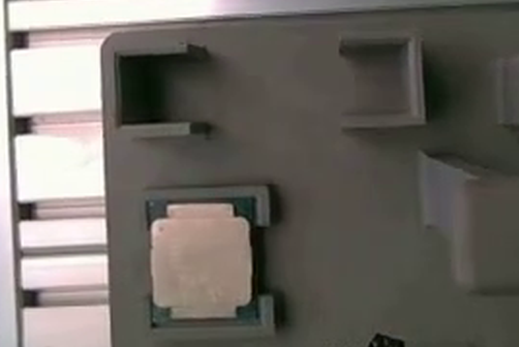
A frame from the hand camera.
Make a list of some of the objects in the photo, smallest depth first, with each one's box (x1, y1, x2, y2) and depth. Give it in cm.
1. gray plastic block: [149, 293, 277, 341], 33.0 cm
2. gray plastic block: [143, 184, 273, 229], 33.2 cm
3. gray plastic block: [103, 43, 209, 140], 33.4 cm
4. gray plastic block: [339, 33, 426, 130], 34.2 cm

